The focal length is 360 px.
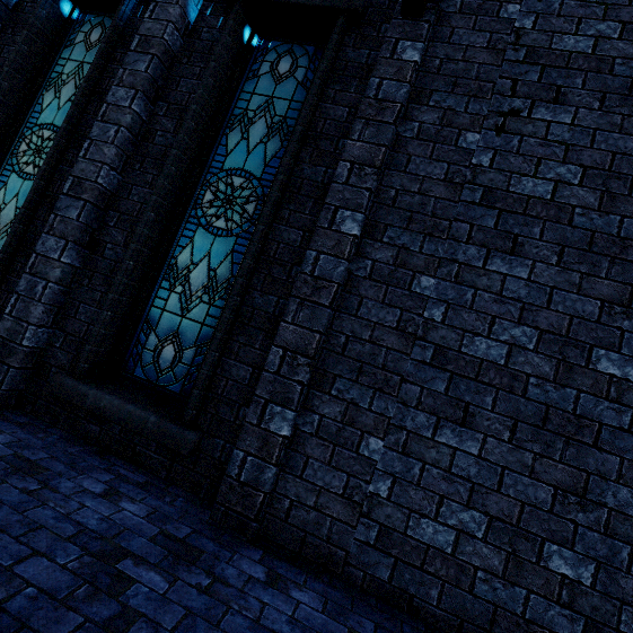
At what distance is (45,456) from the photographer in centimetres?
320

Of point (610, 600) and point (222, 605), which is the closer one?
point (222, 605)

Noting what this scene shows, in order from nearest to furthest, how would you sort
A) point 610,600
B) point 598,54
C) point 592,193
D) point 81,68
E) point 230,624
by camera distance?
point 230,624, point 610,600, point 592,193, point 598,54, point 81,68

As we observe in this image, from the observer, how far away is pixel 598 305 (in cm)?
303

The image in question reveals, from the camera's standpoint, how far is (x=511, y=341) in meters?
3.09

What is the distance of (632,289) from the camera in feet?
9.89

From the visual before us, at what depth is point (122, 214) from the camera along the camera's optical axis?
4190 millimetres

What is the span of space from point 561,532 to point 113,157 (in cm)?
558

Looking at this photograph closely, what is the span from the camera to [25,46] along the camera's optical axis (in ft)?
15.9

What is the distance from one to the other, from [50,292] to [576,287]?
16.9 feet

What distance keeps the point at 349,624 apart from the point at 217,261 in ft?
11.4

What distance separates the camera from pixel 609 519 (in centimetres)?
277

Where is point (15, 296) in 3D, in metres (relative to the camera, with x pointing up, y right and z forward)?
(0.23, -3.31, 3.91)

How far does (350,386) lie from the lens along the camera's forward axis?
3.24 meters

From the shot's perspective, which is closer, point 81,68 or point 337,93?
point 337,93

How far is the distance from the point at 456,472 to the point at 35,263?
4736 millimetres

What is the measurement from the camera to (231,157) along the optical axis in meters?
4.36

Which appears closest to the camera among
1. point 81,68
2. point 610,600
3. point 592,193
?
point 610,600

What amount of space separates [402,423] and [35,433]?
11.6ft

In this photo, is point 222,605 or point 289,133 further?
point 289,133

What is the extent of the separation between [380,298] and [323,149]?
1842mm

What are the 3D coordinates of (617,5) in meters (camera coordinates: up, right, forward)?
(3.01, 2.90, 3.45)

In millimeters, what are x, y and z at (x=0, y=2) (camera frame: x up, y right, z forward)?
(4476, -4501, 4956)
